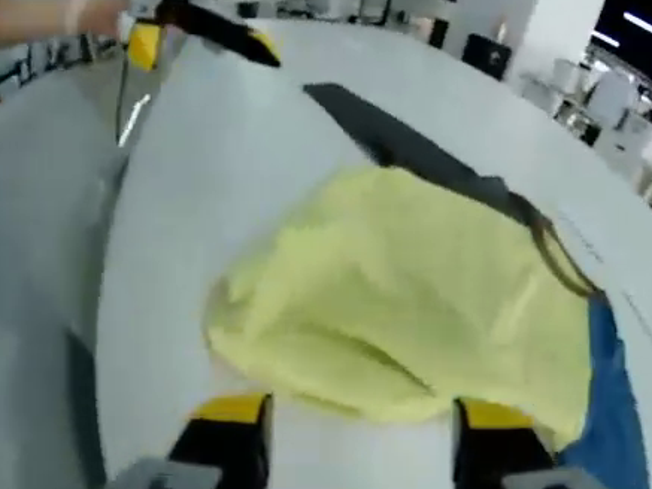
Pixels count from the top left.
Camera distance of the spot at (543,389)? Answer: 182 mm.
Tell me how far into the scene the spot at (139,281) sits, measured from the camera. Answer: 217 mm.
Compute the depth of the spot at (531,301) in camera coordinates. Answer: 250 mm.
